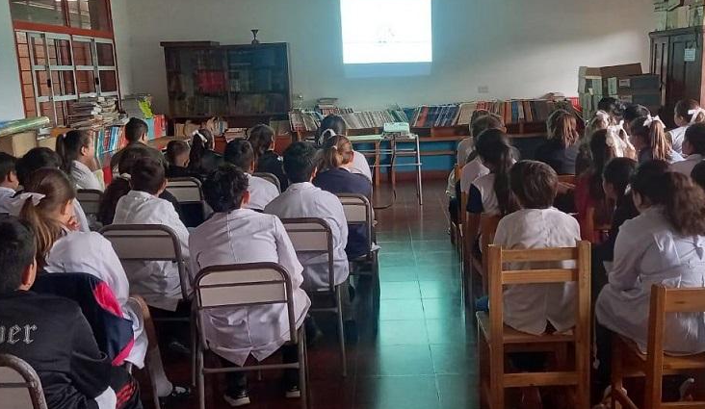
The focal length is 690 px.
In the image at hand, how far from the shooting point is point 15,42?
644 cm

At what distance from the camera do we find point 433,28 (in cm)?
939

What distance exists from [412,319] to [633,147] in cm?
197

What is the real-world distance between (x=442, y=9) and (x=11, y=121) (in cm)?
588

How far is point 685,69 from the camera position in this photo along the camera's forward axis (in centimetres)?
685

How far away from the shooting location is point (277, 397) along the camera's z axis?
316cm

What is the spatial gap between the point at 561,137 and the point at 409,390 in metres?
2.75

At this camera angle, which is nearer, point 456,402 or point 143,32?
point 456,402

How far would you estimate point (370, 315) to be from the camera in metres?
4.11

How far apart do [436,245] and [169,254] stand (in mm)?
2920

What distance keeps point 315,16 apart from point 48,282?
25.9ft

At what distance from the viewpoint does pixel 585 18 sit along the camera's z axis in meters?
9.21

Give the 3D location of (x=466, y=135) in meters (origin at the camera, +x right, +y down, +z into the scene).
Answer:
(1.52, -0.92, 9.19)

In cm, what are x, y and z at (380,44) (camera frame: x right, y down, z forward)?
(39, -219, 946)

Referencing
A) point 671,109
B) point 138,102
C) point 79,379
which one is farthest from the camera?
point 138,102

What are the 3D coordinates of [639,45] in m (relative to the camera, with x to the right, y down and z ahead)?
(3.85, -2.12, 9.21)

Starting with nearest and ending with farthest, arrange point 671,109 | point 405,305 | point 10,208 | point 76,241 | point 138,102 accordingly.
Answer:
point 76,241, point 10,208, point 405,305, point 671,109, point 138,102

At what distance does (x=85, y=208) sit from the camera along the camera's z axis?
4.35 metres

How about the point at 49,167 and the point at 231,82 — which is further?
the point at 231,82

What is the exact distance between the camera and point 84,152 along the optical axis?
4.73 meters

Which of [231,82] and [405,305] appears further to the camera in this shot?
[231,82]

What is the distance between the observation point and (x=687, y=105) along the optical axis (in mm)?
5824

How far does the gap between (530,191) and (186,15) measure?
7.74 metres
